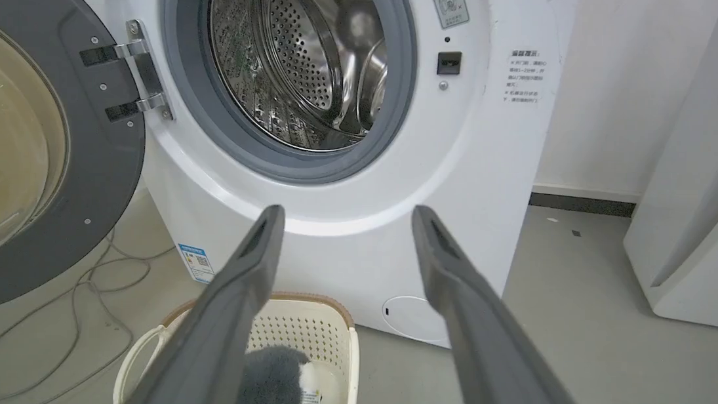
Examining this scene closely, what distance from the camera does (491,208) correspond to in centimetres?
37.8

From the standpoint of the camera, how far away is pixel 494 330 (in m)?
0.070

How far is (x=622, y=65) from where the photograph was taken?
0.679m

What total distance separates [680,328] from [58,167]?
1.033 m

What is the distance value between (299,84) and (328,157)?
0.420 meters

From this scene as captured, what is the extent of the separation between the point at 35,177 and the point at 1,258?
0.140 m

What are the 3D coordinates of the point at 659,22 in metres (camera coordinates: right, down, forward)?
(0.591, -0.352, 0.622)

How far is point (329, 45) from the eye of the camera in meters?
0.714

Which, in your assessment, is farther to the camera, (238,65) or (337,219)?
(238,65)

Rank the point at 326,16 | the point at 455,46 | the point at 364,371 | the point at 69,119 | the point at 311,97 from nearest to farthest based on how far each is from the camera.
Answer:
the point at 455,46 → the point at 69,119 → the point at 364,371 → the point at 326,16 → the point at 311,97

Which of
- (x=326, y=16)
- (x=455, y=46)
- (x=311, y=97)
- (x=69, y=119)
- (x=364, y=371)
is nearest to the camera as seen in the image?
(x=455, y=46)

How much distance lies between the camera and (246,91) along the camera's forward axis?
0.692 metres

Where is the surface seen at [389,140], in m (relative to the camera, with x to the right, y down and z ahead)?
(0.036, -0.075, 0.392)

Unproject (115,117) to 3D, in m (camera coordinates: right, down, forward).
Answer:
(-0.337, -0.118, 0.420)

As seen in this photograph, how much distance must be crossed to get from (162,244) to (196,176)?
1.610ft

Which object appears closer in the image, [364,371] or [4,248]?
[4,248]

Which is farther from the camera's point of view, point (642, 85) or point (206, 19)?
point (642, 85)

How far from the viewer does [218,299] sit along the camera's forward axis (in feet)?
0.241

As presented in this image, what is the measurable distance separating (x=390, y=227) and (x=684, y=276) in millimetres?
511

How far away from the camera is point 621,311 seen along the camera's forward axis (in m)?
0.626

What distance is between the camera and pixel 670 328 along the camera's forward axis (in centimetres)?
58.6

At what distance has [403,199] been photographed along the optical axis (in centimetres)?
42.7

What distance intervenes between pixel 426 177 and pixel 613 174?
0.668 m
